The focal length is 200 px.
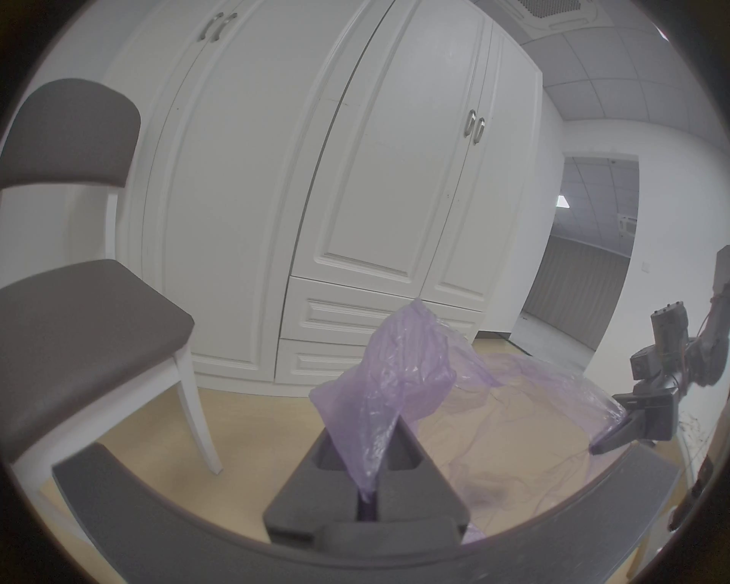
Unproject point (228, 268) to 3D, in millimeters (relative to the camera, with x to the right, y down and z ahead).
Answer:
(-327, -58, 413)

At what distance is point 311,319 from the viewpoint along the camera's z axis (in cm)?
53.0

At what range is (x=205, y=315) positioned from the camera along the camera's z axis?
430 mm

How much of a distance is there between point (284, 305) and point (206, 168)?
38.2 centimetres

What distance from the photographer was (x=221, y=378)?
511 mm

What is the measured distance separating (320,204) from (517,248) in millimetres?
1891

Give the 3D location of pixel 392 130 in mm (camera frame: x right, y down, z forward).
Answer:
(68, -410, 410)

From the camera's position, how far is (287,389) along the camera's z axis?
1.988ft

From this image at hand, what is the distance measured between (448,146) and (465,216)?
0.737 feet

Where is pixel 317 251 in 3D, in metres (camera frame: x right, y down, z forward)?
(-0.118, -0.103, 0.471)

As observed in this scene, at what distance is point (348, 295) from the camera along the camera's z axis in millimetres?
538

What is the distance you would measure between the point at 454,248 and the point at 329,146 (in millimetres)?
473

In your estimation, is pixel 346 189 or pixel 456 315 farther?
pixel 456 315

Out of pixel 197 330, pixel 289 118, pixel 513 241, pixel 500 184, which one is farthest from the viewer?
pixel 513 241

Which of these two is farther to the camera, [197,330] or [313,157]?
[197,330]

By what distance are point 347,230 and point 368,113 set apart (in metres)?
0.303

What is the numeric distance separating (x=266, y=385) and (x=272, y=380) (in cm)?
3.6

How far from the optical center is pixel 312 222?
442mm

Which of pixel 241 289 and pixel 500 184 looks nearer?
pixel 241 289

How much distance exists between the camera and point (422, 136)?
0.436 metres

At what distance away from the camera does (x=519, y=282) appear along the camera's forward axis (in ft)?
5.700

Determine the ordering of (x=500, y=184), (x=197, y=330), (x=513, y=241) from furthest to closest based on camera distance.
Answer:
(x=513, y=241)
(x=500, y=184)
(x=197, y=330)

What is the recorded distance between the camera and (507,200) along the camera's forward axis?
0.609 metres
